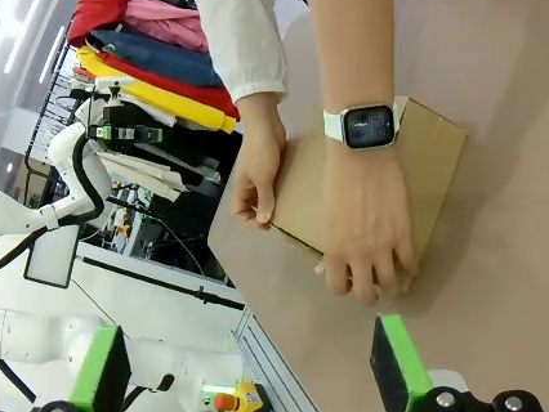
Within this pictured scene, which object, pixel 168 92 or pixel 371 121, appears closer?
pixel 371 121

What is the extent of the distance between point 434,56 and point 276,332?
1.478 feet

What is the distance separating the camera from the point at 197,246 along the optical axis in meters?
3.60

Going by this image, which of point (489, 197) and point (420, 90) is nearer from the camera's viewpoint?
point (489, 197)

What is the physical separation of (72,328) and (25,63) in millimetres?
5520

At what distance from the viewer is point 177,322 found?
198.5 cm

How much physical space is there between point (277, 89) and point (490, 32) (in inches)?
11.39

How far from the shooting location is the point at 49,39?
19.126ft

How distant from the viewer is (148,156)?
208.2 centimetres

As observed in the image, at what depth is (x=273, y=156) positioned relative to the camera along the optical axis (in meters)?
0.64

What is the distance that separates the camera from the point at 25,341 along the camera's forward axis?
0.84m

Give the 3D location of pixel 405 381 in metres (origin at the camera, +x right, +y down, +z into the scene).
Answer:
(0.032, 0.042, 0.105)

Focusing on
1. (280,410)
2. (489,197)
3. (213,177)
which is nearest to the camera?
(489,197)

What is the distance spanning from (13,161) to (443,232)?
6.80 metres

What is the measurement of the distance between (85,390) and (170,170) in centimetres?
205.1

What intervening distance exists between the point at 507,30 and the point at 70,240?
3.691 feet

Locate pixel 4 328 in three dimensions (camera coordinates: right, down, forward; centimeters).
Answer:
(-54.6, 25.5, 82.0)

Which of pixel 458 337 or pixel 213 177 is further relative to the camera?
pixel 213 177

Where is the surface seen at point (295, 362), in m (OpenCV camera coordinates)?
(0.031, 0.213, 0.615)

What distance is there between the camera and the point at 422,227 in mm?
457

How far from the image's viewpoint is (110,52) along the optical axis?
1.86m

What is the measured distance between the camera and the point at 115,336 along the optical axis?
0.405 feet

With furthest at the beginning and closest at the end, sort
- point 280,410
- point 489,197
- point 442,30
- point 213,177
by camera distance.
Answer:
point 213,177, point 280,410, point 442,30, point 489,197
